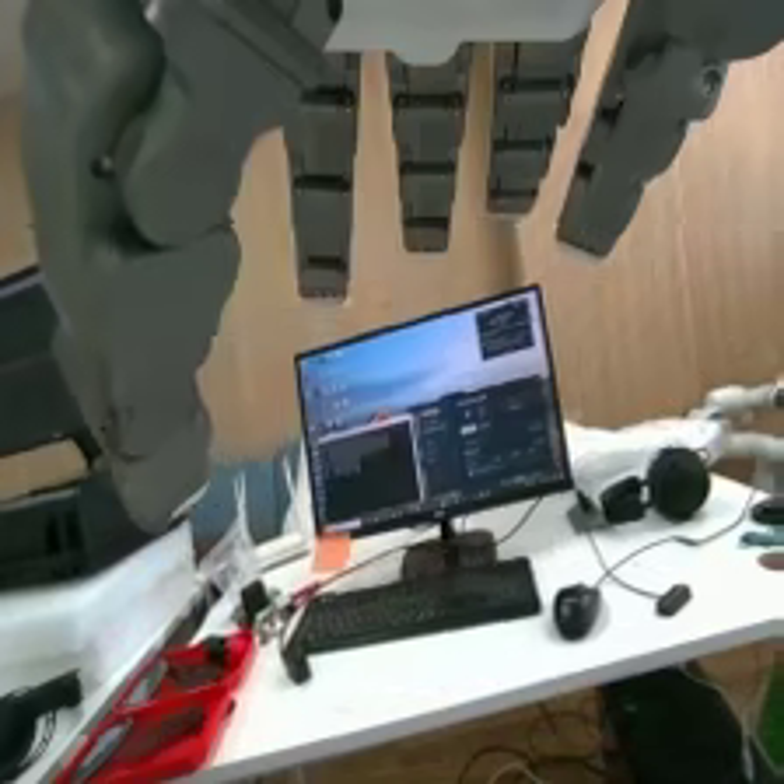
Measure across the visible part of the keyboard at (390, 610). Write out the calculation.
True span ~ 42.6 cm
Edge pixels: (300, 627), (534, 585)
Span in pixels = sqrt((534 - 300)**2 + (627 - 585)**2) = 238 px
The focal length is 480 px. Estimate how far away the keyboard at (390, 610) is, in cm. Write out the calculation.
Distance = focal length * true span / span in pixels = 480 * 42.6 / 238 = 85.9 cm
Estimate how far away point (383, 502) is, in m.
1.01
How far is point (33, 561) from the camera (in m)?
0.96
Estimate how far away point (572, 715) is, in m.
1.69
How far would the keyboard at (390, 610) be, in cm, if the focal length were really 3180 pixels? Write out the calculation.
Distance = focal length * true span / span in pixels = 3180 * 42.6 / 238 = 569.2 cm
